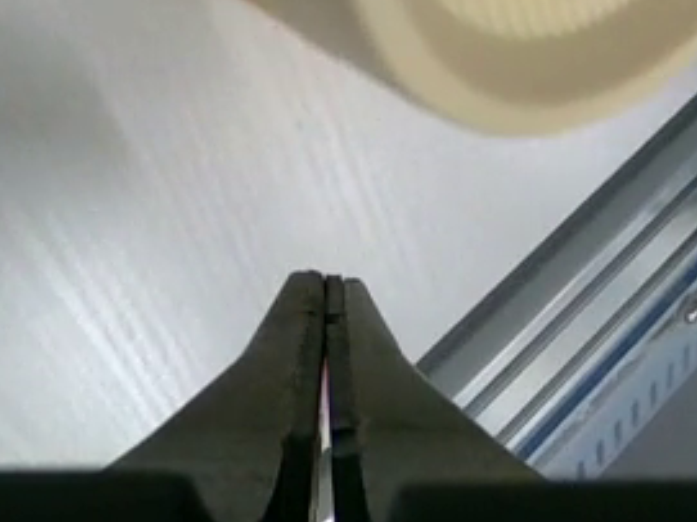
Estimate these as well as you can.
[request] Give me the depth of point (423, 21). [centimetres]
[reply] Approximately 11.6 centimetres
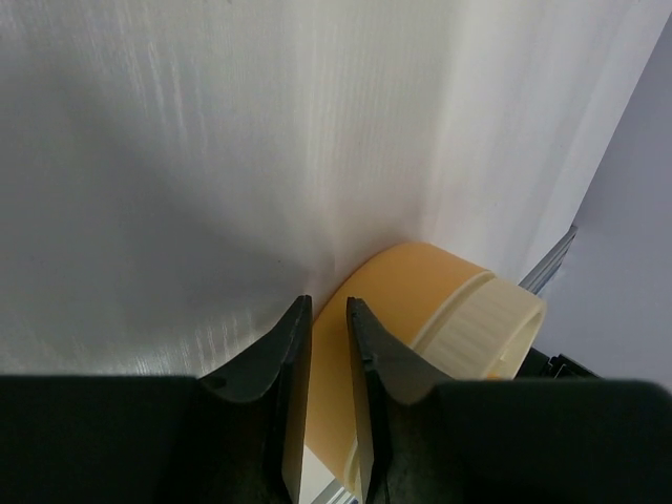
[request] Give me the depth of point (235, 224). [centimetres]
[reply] Approximately 11.1 centimetres
